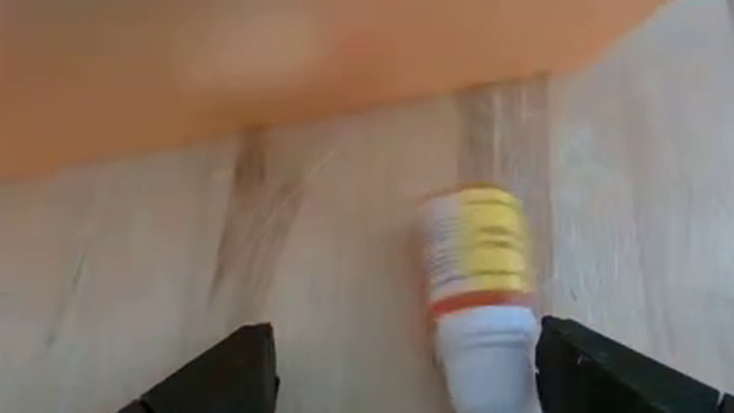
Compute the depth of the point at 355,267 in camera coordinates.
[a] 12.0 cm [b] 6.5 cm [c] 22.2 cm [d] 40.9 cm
[a] 12.0 cm
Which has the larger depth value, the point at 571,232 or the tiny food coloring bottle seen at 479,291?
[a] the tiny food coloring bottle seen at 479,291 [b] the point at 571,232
[b] the point at 571,232
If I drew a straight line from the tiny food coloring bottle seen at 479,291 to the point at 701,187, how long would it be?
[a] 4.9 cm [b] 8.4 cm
[b] 8.4 cm
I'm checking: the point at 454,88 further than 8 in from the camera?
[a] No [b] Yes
[a] No
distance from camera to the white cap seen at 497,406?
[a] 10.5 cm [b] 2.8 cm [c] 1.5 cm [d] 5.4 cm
[a] 10.5 cm
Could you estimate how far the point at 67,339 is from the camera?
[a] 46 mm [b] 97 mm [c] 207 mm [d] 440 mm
[b] 97 mm
